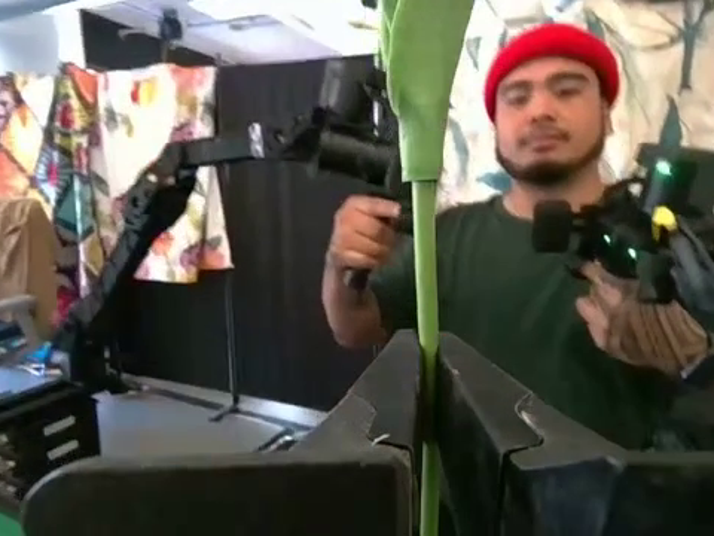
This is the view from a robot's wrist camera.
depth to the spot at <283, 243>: 2.40 m
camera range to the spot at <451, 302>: 0.81 m
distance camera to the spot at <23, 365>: 2.22 m
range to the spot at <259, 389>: 2.73 m
